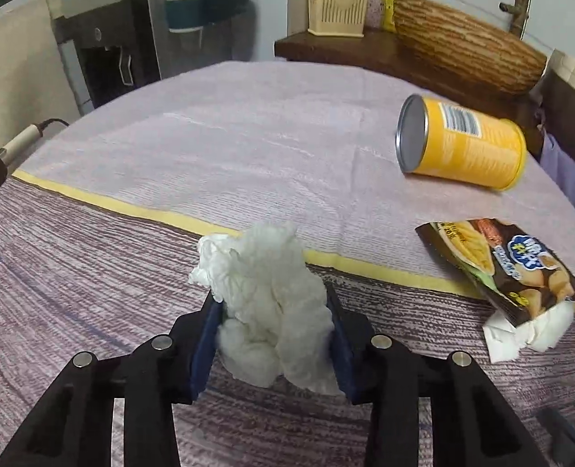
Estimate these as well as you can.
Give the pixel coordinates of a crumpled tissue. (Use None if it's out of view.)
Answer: (266, 301)
